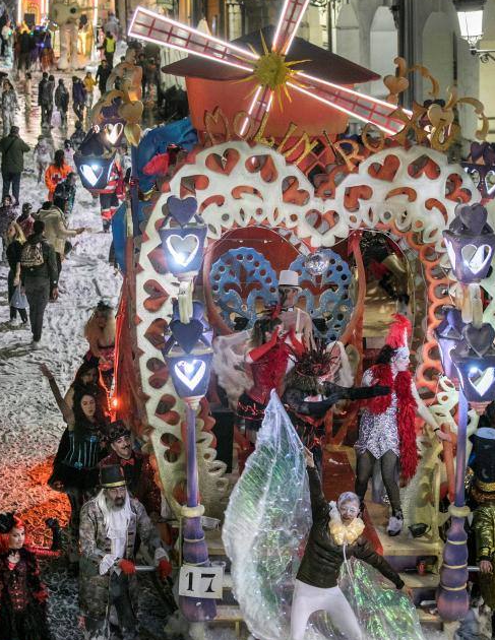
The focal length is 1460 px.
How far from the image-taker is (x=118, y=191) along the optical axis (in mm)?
13725

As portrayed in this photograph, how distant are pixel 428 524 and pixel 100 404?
2905mm

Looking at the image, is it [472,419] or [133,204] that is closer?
[472,419]

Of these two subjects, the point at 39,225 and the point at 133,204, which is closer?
the point at 133,204

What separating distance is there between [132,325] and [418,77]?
13928 mm

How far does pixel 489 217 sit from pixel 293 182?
11.9 metres

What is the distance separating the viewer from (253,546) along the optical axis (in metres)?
9.84

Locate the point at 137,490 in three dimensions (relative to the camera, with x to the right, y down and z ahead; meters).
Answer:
(-0.85, 1.32, 11.26)

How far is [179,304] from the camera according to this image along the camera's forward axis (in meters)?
9.71

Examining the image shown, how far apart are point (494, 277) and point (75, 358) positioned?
341 inches

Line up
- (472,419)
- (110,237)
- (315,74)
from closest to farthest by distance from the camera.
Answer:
(472,419)
(315,74)
(110,237)

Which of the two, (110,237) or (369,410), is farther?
(110,237)

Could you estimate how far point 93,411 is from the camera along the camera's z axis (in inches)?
466

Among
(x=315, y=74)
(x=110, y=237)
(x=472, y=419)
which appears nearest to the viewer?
(x=472, y=419)

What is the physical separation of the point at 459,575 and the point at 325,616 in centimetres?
95

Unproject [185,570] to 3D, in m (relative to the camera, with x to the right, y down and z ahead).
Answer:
(-0.42, 1.70, 9.84)

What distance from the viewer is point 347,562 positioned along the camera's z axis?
387 inches

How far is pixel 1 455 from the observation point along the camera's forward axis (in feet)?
47.5

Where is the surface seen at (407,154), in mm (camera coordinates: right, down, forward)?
(1154, -1195, 10557)

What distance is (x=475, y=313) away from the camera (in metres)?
9.75

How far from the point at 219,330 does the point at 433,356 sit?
8.01 ft

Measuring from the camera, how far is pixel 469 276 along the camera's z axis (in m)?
9.80

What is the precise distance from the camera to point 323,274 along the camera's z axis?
1267 cm
